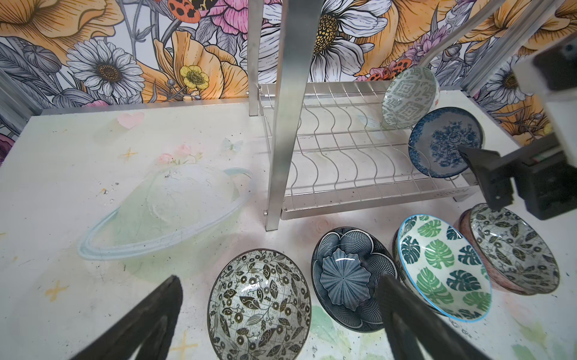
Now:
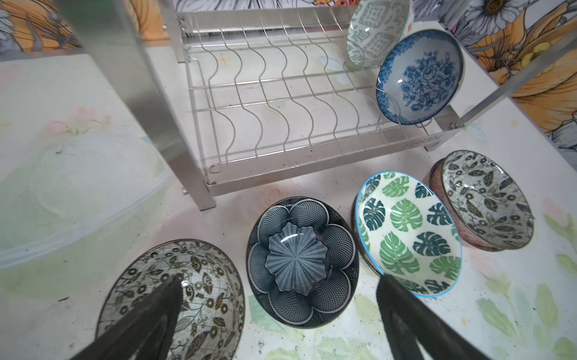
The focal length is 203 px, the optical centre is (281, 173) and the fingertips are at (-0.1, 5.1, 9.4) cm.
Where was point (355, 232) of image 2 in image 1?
[397, 260]
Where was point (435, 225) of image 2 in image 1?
[466, 265]
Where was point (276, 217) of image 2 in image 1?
[329, 242]
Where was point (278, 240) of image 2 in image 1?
[329, 262]
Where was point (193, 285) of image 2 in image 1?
[262, 289]
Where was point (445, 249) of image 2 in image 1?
[476, 285]
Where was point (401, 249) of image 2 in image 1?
[435, 283]
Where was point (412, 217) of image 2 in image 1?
[444, 256]
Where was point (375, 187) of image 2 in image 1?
[412, 226]
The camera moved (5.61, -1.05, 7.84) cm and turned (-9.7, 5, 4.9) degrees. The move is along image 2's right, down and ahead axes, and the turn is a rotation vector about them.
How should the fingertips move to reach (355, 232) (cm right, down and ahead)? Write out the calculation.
Same point in image 1: (397, 260)
Lens distortion: small, but non-square pixels can throw off triangulation
Depth by eye ≈ 20.7 cm
Right of the camera ≈ 7.7 cm
Down from the camera ≈ 5.6 cm
Offset = (right, down, depth) − fingertips = (7.7, 5.6, 20.7) − (-0.1, 5.1, 9.4) = (7.8, 0.5, 11.3) cm
Between the fingers? no
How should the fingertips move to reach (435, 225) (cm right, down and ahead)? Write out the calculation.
Same point in image 1: (466, 265)
Lens distortion: small, but non-square pixels can throw off triangulation
Depth by eye ≈ 23.6 cm
Right of the camera ≈ 18.1 cm
Down from the camera ≈ 5.7 cm
Offset = (right, down, depth) − fingertips = (18.1, 5.7, 23.6) − (-0.1, 5.1, 9.4) = (18.2, 0.6, 14.2) cm
Between the fingers? no
